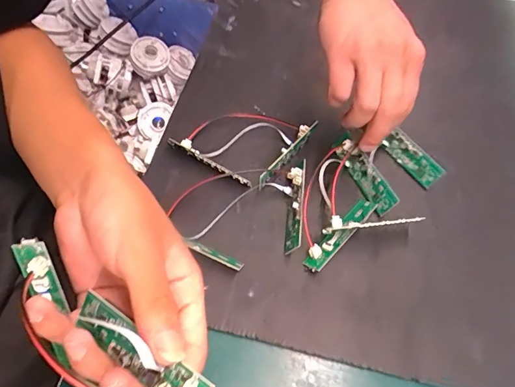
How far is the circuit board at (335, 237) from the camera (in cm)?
33.6
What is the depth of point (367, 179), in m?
0.353
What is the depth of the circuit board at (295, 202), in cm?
34.0
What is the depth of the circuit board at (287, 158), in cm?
36.1
